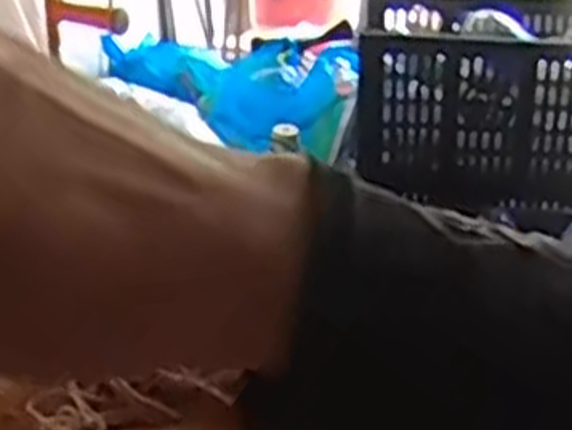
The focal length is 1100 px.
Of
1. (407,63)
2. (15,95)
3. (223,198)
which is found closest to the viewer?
(15,95)

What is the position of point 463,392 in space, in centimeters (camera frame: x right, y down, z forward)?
(4.3, 4.3, 26.2)

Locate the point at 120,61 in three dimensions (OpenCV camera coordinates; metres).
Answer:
(-0.370, -0.348, 2.591)

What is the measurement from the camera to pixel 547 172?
5.867 ft

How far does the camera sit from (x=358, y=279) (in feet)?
0.81

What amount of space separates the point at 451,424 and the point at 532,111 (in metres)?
1.54

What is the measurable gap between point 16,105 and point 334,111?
1982 mm

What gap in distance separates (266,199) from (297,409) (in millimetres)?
53

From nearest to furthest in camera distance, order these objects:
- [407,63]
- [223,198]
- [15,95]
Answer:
1. [15,95]
2. [223,198]
3. [407,63]

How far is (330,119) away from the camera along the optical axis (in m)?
2.17

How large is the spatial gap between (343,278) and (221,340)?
0.03m

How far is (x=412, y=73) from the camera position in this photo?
1.76 meters

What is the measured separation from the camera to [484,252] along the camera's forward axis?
0.833ft

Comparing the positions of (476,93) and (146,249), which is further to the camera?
(476,93)

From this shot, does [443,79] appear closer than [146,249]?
No

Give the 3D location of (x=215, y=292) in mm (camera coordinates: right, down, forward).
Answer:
(-14, 16, 231)

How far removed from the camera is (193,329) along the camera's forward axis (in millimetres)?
234

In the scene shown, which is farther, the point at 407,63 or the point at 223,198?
the point at 407,63

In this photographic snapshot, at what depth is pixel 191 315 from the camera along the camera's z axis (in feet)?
0.76

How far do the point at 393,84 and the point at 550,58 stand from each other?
0.26m

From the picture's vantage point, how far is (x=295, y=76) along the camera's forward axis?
2.33 metres

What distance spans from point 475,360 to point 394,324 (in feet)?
0.07

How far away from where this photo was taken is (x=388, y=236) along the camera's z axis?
245mm
